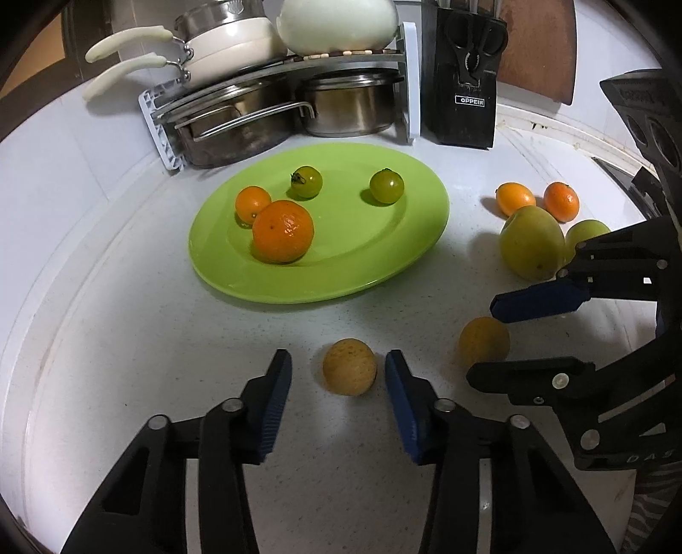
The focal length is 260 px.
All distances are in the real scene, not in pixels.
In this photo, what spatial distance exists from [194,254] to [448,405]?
19.0 cm

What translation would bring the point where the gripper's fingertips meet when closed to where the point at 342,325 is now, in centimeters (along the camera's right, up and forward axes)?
(0.3, 1.4, 1.9)

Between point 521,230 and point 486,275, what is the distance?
0.041 meters

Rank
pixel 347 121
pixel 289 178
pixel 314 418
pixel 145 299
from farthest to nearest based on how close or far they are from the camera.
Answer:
pixel 347 121 > pixel 289 178 > pixel 145 299 > pixel 314 418

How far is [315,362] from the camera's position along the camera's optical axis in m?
0.137

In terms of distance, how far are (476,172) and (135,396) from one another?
14.86 inches

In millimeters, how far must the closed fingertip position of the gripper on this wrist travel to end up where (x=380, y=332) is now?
29

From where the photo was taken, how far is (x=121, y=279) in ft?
0.686

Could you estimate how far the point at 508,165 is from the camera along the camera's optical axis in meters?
0.255

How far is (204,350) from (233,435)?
0.331 feet

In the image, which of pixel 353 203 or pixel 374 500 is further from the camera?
pixel 353 203

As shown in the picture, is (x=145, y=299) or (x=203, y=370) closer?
(x=203, y=370)

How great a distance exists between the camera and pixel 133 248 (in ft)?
0.792

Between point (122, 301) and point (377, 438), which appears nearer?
point (377, 438)

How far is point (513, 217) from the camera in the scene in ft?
0.448

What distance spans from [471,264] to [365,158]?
160 mm

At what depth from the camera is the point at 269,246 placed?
158mm

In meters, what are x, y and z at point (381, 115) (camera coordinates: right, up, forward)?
(0.064, 0.253, 0.320)

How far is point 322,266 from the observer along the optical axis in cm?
16.4

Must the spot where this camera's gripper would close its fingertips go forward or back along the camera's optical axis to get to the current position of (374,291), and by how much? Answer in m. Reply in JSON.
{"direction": "forward", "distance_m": 0.030}

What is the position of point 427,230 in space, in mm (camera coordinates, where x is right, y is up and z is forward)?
(60, 39, 166)

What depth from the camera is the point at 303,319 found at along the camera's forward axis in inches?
6.09

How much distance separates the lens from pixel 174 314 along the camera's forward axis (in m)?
0.169

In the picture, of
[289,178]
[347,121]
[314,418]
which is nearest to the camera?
[314,418]

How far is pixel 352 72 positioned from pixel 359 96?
0.053 meters

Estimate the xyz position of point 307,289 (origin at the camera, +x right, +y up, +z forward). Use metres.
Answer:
(-0.017, 0.000, 0.146)

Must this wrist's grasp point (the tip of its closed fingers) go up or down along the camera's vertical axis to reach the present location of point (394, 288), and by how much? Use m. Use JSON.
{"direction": "up", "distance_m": 0.035}
